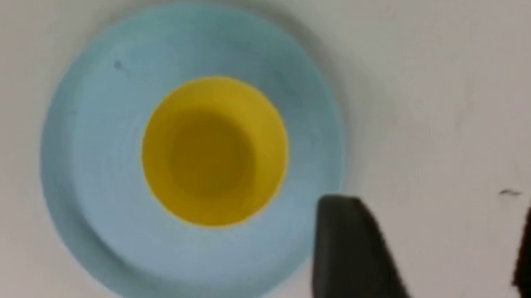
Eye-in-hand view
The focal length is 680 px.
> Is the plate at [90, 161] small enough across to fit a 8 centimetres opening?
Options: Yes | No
No
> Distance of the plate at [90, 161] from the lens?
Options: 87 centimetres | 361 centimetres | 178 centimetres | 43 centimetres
43 centimetres
